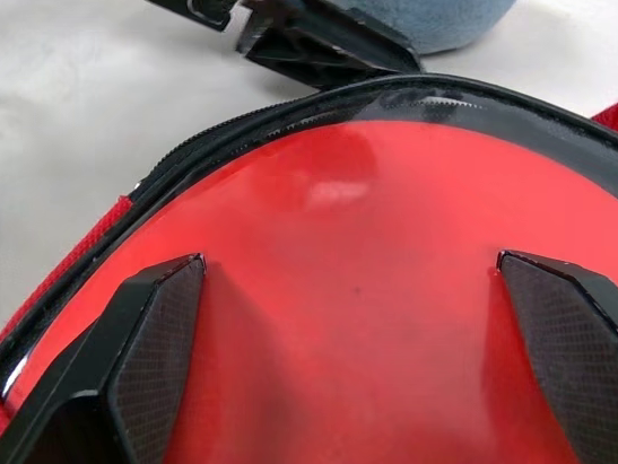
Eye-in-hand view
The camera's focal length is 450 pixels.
- Distance of the spot at (x=511, y=434) from camera < 4 centimeters? True or false?
- false
- Depth of the red table tennis paddle at (x=368, y=299) from the viewer? Roughly is fine. Answer in a sentence.
- The red table tennis paddle at (x=368, y=299) has a depth from the camera of 11 centimeters.
- Is it the case that the spot at (x=337, y=199) is closer to the camera than the spot at (x=337, y=76)? True or false?
- true
- In this picture, how far from the camera is the spot at (x=285, y=110)? Roughly is fine. Answer in a sentence.
- The distance between the lens and the spot at (x=285, y=110) is 13 centimeters.
- Is the spot at (x=286, y=325) or the spot at (x=59, y=171) the nearer one? Answer in a sentence.
- Of the spot at (x=286, y=325) and the spot at (x=59, y=171), the shallower in depth is the spot at (x=286, y=325).
